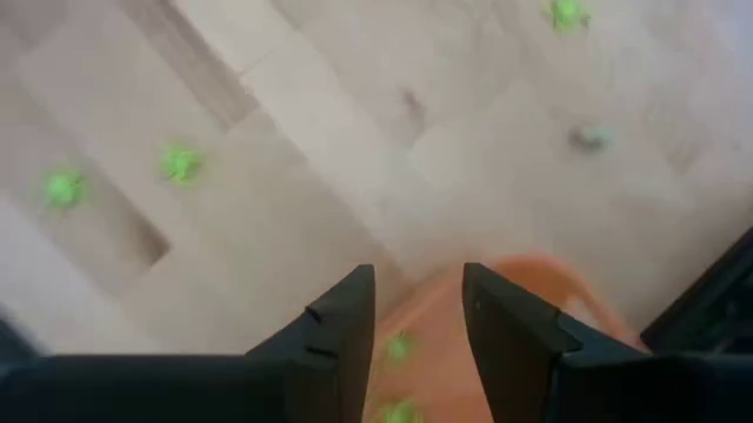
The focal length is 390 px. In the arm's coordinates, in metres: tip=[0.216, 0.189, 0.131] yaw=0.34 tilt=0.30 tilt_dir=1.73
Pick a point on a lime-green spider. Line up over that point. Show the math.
Lime-green spider: at (64, 189)
Spot straight below the gripper: (386, 228)
Error right in the image: about -0.185 m
Error up in the image: about 0.024 m
Image right, in the arm's axes = (cos(yaw), sin(yaw)) = (cos(0.34), sin(0.34)) = (0.943, 0.333)
Image up, in the arm's axes = (-sin(yaw), cos(yaw)) = (-0.333, 0.943)
Move = error right * image right + error up * image up = -0.185 * (0.943, 0.333) + 0.024 * (-0.333, 0.943) = (-0.182, -0.039) m
New position = tip + move = (0.216, 0.189) + (-0.182, -0.039) = (0.034, 0.150) m
Distance to move = sqrt((-0.182)^2 + (-0.039)^2) = 0.186 m
Lined up before the move (within 0.02 m)? 0.186 >= 0.02, so no
